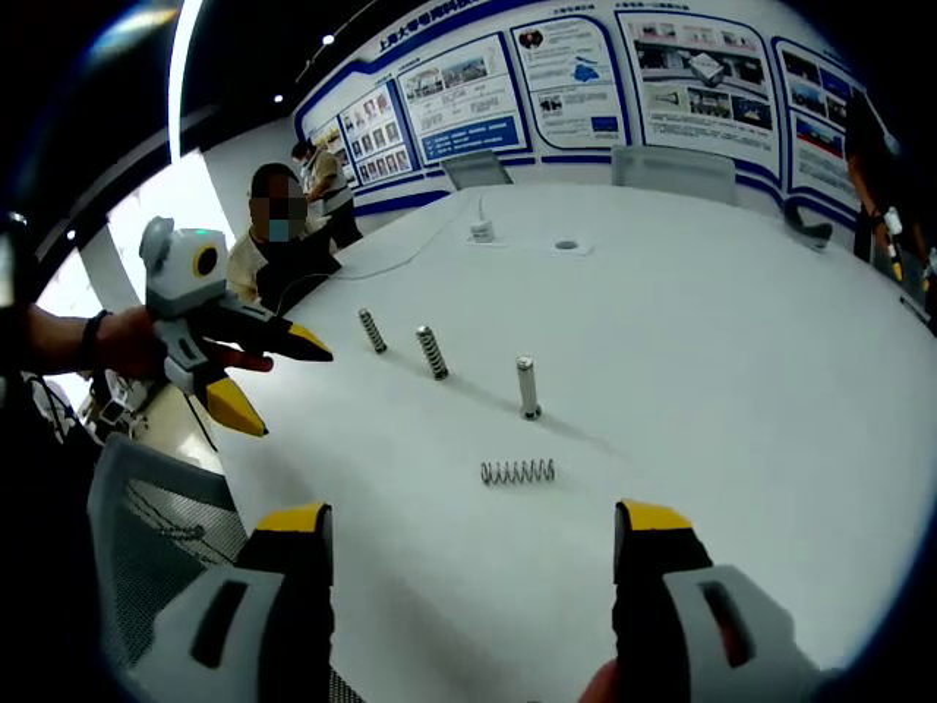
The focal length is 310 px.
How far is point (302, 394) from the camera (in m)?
0.34
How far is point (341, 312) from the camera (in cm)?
49.3
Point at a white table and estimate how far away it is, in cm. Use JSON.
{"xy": [703, 322], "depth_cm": 27.8}
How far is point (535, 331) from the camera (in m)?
0.33
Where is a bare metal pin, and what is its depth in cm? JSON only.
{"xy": [527, 388], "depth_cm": 22.4}
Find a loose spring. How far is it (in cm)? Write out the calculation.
Location: (519, 472)
Edges: (480, 474), (555, 470)
Size in pixels = √((555 − 480)² + (474 − 470)²) = 75 px
Actual size ≈ 5.4 cm
Depth = focal length × actual size / size in pixels = 310 × 5.4 / 75 = 22.3 cm
